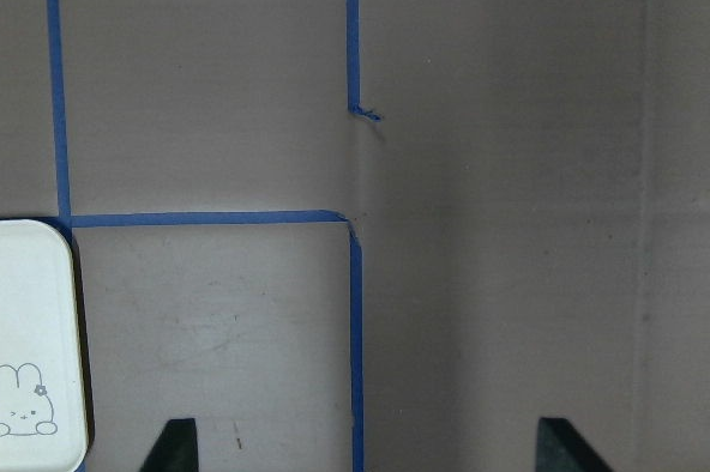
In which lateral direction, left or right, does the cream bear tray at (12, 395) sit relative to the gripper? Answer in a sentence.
To reach the cream bear tray at (12, 395), the hand has to go left.

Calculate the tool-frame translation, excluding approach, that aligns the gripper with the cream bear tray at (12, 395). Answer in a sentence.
To line the gripper up with the cream bear tray at (12, 395) in its own frame, it should move 283 millimeters left and 117 millimeters down.

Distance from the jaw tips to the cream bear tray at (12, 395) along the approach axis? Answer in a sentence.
Depth-wise, along the approach, the cream bear tray at (12, 395) lies in front of the fingers by 302 millimeters.

